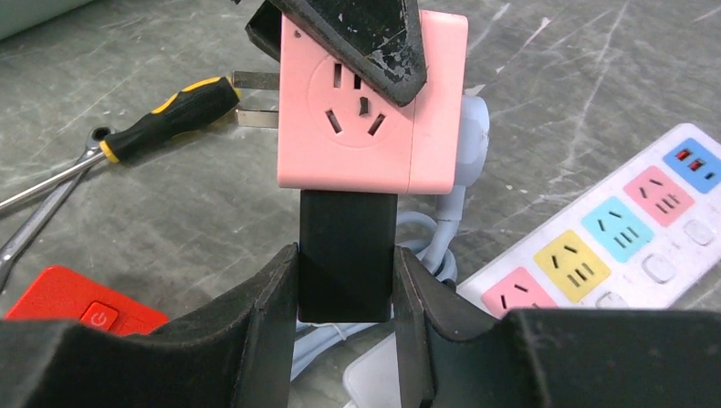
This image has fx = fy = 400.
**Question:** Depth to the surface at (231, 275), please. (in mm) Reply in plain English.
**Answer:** It's roughly 254 millimeters from the lens.

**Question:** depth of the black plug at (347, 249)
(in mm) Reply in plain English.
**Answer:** 139 millimeters.

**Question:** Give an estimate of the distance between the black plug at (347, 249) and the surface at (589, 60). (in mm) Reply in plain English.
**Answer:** 327 millimeters

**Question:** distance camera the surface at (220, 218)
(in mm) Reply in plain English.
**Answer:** It's roughly 271 millimeters from the lens.

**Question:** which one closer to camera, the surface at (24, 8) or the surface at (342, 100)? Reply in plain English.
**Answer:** The surface at (342, 100).

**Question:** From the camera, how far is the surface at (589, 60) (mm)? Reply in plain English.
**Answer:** It's 347 millimeters away.

